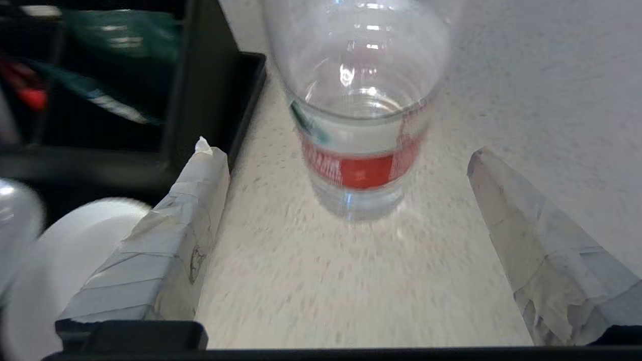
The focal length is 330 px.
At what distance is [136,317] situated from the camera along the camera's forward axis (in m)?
0.062

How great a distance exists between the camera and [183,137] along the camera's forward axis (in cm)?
18.1

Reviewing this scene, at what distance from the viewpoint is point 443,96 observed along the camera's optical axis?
23.8cm

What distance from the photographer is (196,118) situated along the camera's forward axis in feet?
0.631

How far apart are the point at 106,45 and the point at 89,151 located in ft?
0.214

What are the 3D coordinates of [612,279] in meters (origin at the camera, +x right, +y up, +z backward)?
(0.063, -0.021, -0.069)

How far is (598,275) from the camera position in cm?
7.0

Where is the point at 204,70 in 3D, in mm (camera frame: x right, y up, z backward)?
(-70, 66, -197)

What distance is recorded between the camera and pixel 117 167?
0.181 meters

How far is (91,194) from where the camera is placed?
224 millimetres

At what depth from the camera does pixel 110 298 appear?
0.066 meters

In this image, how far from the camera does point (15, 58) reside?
0.198 meters

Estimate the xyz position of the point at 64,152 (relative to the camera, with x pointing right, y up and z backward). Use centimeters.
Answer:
(-14.4, 1.6, -18.2)
